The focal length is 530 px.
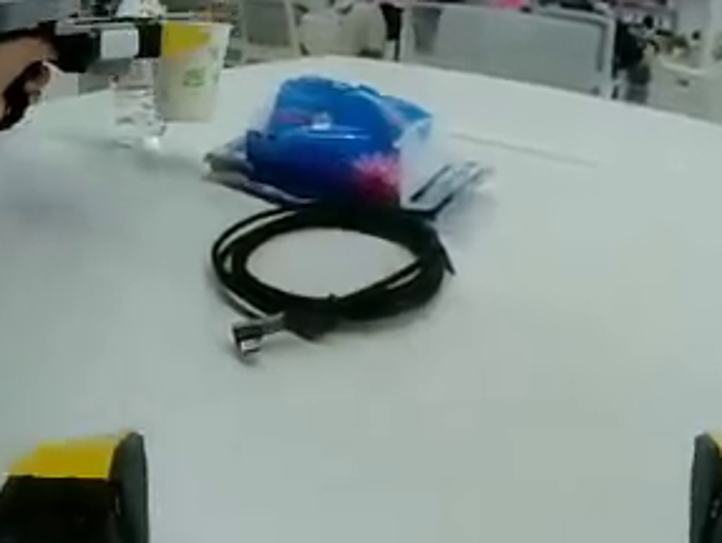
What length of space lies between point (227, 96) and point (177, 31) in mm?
430

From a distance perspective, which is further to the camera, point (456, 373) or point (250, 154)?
point (250, 154)

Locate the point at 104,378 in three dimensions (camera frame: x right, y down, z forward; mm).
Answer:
(-112, 49, 209)

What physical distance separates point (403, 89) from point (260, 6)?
271.0cm

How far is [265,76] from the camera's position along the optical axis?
98.2cm

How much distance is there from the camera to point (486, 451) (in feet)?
0.62

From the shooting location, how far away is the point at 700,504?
8.3cm

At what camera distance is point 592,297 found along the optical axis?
0.953 ft

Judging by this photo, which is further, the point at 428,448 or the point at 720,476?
the point at 428,448

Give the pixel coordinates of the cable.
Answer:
[323, 265]

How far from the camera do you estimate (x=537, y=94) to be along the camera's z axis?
990mm

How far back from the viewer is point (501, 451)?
18.8 centimetres

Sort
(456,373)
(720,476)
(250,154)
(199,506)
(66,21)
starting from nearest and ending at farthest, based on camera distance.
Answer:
(720,476), (199,506), (456,373), (66,21), (250,154)

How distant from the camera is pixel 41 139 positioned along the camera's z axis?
0.53 m

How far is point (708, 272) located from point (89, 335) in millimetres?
391

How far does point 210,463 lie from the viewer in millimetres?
176

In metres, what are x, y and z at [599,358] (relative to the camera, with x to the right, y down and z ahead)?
(0.116, 0.045, 0.239)

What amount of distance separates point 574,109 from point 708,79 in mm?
2209
